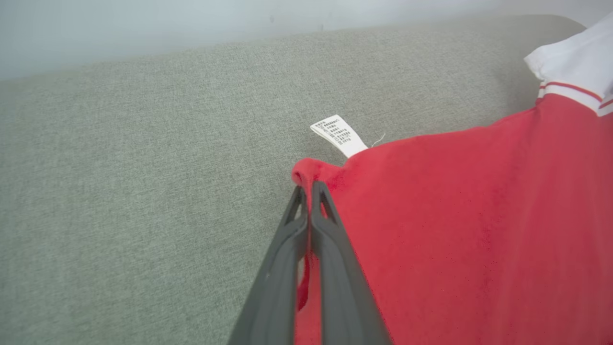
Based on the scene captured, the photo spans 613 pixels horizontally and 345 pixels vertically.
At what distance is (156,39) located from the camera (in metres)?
0.321

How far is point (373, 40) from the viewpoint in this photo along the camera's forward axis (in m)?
0.272

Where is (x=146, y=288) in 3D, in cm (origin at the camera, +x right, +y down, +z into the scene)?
(-9.0, 6.0, 12.8)

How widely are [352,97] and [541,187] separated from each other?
17.4 centimetres

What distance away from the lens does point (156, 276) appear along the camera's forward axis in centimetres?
13.1

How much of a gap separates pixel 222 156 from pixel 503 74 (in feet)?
1.104

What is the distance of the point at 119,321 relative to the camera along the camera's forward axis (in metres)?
0.120

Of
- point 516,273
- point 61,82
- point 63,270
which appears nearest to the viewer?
point 63,270

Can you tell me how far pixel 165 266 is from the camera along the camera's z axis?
13.3 cm

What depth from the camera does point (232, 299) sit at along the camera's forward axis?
0.131 m

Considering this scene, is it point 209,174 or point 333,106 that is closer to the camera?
point 209,174

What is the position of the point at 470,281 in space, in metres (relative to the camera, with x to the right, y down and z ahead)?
(0.107, 0.064, 0.148)

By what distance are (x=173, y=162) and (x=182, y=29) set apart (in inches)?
10.91

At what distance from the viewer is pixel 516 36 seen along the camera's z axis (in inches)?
13.20

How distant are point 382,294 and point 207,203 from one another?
0.124 metres

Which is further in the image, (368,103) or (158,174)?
(368,103)

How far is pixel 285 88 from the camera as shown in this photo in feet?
0.686
